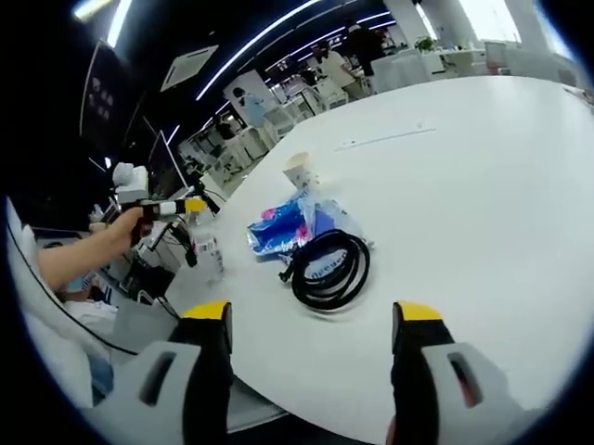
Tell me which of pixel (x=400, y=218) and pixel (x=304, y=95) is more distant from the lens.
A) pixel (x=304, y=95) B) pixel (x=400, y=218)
A
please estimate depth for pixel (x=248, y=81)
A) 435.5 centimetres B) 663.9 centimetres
A
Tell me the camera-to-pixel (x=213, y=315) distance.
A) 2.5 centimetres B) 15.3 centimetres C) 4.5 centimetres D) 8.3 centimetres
D
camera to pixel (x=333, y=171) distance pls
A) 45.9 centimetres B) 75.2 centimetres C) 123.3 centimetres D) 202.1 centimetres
A
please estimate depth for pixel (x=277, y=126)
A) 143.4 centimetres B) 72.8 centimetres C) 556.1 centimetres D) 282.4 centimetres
D
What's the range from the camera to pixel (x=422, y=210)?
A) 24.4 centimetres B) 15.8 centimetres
A
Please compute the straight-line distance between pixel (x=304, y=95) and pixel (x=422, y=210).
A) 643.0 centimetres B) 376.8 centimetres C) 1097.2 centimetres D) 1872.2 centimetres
B
